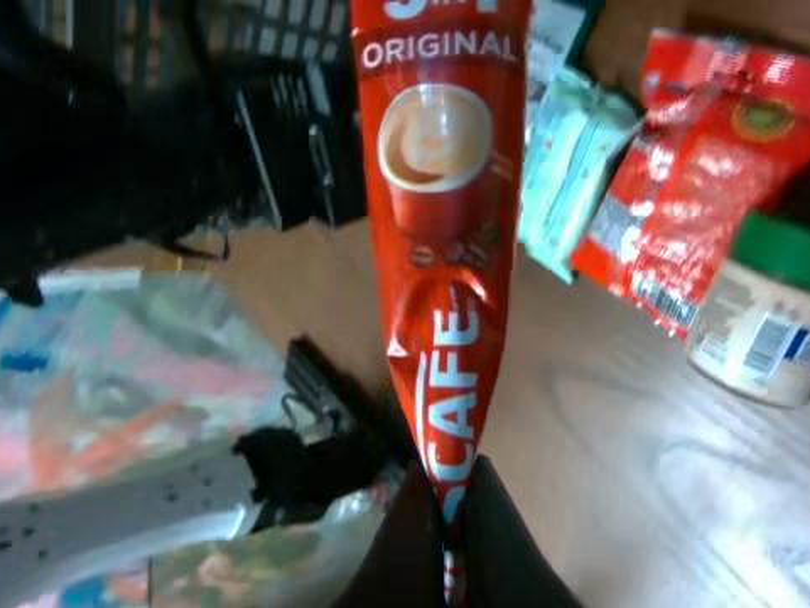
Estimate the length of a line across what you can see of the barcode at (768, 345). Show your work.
Physical size ≈ 2.6 cm
Edges: (756, 370), (780, 321)
Size in the image = √((780 - 756)² + (370 - 321)²) = 55 px
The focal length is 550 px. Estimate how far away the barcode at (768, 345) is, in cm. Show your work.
Distance from the camera = focal length · physical size / size in the image = 550 · 2.6 / 55 = 26.0 cm
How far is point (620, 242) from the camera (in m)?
0.343
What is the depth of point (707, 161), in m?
0.297
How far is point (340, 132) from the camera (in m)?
0.222
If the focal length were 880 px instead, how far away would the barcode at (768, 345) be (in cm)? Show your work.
Distance from the camera = focal length · physical size / size in the image = 880 · 2.6 / 55 = 41.6 cm
